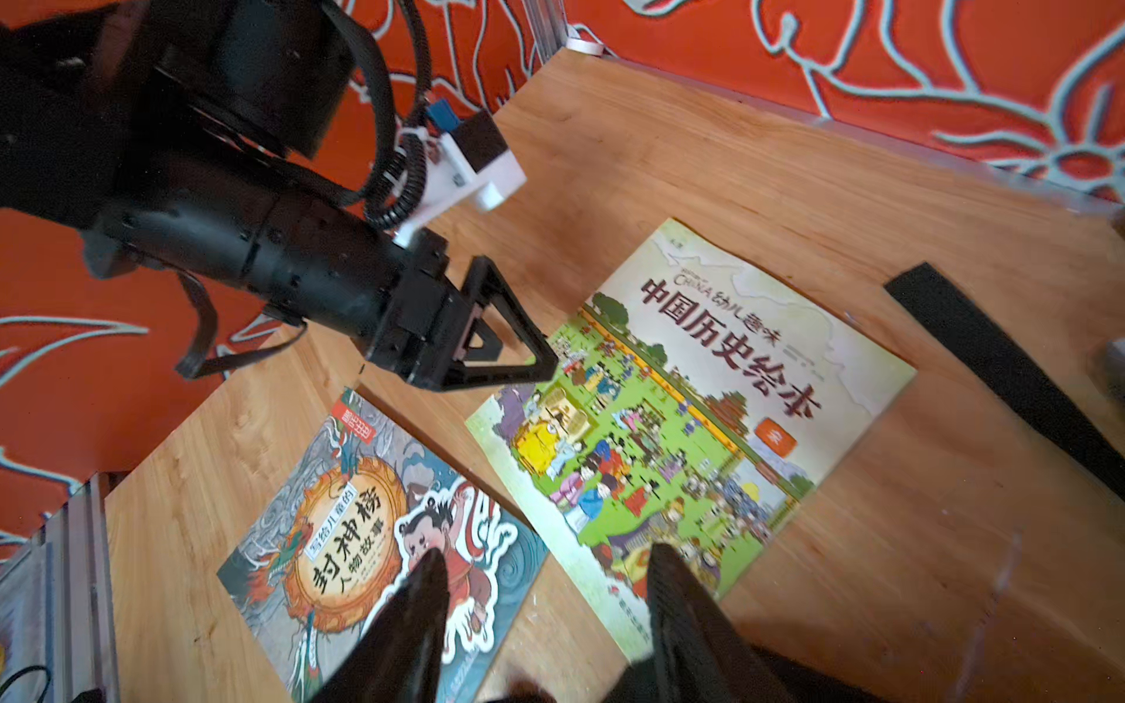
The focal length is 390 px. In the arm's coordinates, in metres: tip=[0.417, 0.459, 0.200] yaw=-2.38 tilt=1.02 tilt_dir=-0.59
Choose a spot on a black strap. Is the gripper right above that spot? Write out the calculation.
Black strap: at (923, 291)
Going straight down, the gripper lands at: (643, 571)
Offset right in the image ~ 0.196 m
Offset up in the image ~ 0.145 m
Image right, in the arm's axes = (cos(yaw), sin(yaw)) = (cos(-2.38), sin(-2.38)) = (-0.724, -0.690)
Image up, in the arm's axes = (-sin(yaw), cos(yaw)) = (0.690, -0.724)
Move = offset right * image right + offset up * image up = 0.196 * (-0.724, -0.690) + 0.145 * (0.690, -0.724) = (-0.042, -0.240) m
Goal = tip + move = (0.417, 0.459) + (-0.042, -0.240) = (0.375, 0.219) m
Distance to move = sqrt((-0.042)**2 + (-0.240)**2) = 0.244 m
Lined up (within 0.02 m)? 0.244 >= 0.02, so no
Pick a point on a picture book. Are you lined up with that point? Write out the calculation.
Picture book: at (712, 393)
Going straight down, the gripper lands at: (643, 571)
Offset right in the image ~ 0.059 m
Offset up in the image ~ 0.098 m
Image right, in the arm's axes = (cos(yaw), sin(yaw)) = (cos(-2.38), sin(-2.38)) = (-0.724, -0.690)
Image up, in the arm's axes = (-sin(yaw), cos(yaw)) = (0.690, -0.724)
Move = offset right * image right + offset up * image up = 0.059 * (-0.724, -0.690) + 0.098 * (0.690, -0.724) = (0.025, -0.112) m
Goal = tip + move = (0.417, 0.459) + (0.025, -0.112) = (0.442, 0.347) m
Distance to move = sqrt(0.025**2 + (-0.112)**2) = 0.115 m
Lined up (within 0.02 m)? 0.115 >= 0.02, so no
